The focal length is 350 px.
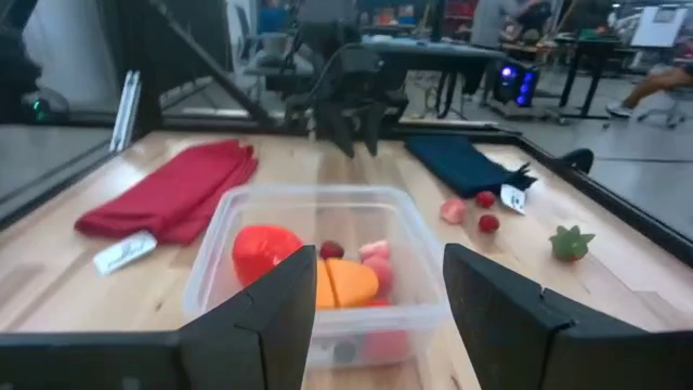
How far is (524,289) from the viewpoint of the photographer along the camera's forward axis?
0.073 meters

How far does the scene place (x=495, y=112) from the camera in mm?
4083

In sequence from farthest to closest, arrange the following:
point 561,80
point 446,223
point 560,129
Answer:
1. point 561,80
2. point 560,129
3. point 446,223

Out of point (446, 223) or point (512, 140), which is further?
point (512, 140)

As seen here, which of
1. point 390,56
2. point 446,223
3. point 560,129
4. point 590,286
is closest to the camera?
point 590,286

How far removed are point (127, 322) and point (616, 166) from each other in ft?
11.897

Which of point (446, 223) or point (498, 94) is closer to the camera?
point (446, 223)

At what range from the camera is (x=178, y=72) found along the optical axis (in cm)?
64.6

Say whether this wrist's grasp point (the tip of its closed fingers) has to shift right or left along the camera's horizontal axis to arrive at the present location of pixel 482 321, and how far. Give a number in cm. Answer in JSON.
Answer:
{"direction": "right", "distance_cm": 2.1}

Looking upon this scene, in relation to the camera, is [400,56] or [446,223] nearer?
[446,223]

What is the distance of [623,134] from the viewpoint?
3.754 meters

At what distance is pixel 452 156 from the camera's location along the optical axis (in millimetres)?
591

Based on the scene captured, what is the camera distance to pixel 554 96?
4.203m

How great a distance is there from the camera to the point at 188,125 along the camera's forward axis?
672 millimetres

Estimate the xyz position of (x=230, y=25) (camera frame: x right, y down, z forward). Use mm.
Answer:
(-1248, -1814, 3698)

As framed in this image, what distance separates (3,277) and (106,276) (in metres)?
0.084

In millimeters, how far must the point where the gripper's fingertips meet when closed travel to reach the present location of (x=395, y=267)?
221

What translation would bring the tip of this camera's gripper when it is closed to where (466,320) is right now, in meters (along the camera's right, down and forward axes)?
(0.020, 0.013, -0.019)

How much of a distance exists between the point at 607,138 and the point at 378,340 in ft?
14.514

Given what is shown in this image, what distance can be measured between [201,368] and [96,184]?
1.753 feet

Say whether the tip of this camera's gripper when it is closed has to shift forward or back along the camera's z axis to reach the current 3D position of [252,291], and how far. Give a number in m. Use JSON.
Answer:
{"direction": "back", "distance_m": 0.037}

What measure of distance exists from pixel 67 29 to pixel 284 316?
3340mm

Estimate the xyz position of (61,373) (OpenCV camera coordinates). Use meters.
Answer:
(-0.029, 0.018, 0.035)

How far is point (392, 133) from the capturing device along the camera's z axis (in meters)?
0.706

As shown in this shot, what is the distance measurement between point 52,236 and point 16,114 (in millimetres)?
471

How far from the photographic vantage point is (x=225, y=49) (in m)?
3.771

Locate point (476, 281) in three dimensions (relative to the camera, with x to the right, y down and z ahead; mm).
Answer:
(31, 20, 83)
